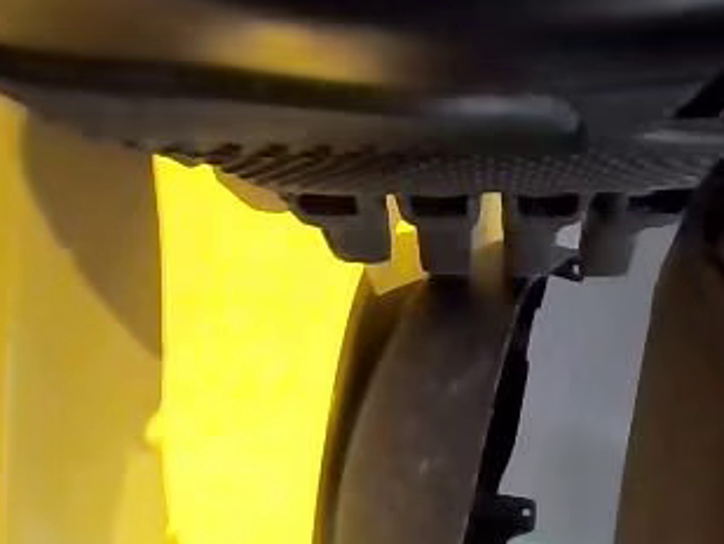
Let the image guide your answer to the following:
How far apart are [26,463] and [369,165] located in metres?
0.064

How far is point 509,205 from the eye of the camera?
11.2cm

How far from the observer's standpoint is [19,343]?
0.314ft

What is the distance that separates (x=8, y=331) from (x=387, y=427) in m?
0.113

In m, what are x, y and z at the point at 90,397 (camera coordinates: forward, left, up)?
(0.109, 0.039, -0.018)

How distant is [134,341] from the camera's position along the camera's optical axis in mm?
113

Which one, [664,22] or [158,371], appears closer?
[664,22]

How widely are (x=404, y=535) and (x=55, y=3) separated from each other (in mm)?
162

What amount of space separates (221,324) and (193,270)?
0.013 meters

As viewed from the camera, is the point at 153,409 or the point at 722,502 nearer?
the point at 722,502

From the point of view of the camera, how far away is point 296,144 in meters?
0.064

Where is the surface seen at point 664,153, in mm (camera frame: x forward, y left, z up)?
(63, -28, 11)

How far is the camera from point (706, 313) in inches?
2.26

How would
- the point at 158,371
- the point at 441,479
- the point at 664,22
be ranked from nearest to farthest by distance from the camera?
the point at 664,22
the point at 158,371
the point at 441,479

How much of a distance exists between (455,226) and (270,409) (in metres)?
0.060

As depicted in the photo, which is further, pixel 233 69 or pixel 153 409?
pixel 153 409

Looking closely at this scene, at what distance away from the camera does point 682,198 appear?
10.8cm

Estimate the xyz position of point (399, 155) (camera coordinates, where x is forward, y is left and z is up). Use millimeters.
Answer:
(66, -4, 11)

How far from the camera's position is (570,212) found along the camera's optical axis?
0.109m

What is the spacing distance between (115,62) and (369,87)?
0.69 inches

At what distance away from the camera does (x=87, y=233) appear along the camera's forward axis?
10.3cm

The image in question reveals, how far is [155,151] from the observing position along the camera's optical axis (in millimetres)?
72

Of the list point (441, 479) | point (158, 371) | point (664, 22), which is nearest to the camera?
point (664, 22)
